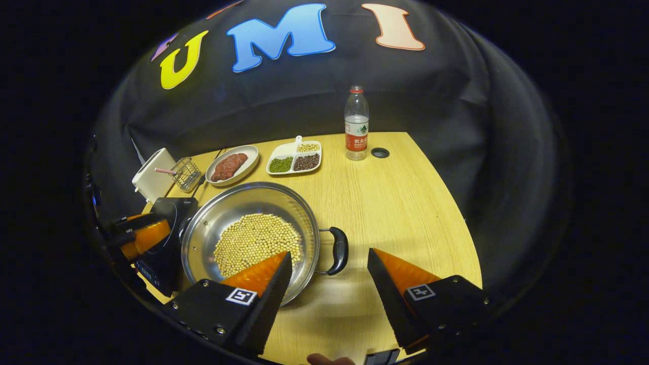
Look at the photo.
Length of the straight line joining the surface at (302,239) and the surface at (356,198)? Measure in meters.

0.146

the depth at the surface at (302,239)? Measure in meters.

0.267

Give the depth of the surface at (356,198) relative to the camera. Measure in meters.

0.335

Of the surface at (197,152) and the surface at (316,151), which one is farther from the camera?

surface at (197,152)

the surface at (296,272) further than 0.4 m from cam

no

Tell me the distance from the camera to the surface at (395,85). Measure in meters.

0.380

